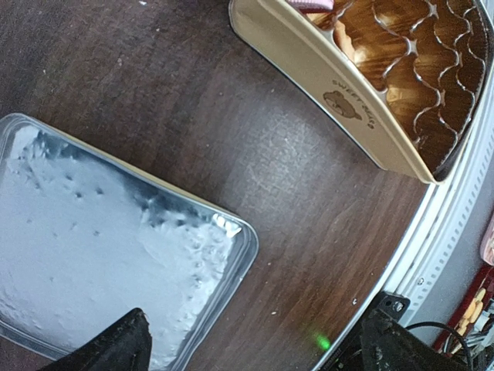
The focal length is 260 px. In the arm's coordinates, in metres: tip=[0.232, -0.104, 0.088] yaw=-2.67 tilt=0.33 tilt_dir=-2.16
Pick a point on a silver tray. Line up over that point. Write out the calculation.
Silver tray: pixel (102, 239)
Where the gripper would land: (221, 243)
Gap right in the image ~ -0.079 m
Gap up in the image ~ 0.009 m
Image right, in the arm's axes = (cos(yaw), sin(yaw)) = (cos(-2.67), sin(-2.67)) = (-0.891, -0.454)
Image up, in the arm's axes = (-sin(yaw), cos(yaw)) = (0.454, -0.891)
Move = gap right * image right + gap up * image up = -0.079 * (-0.891, -0.454) + 0.009 * (0.454, -0.891) = (0.074, 0.028) m
Target = tip + move = (0.232, -0.104) + (0.074, 0.028) = (0.306, -0.076) m
Length of the move = sqrt(0.074**2 + 0.028**2) = 0.079 m
Lined up already (within 0.02 m)? 0.079 >= 0.02, so no
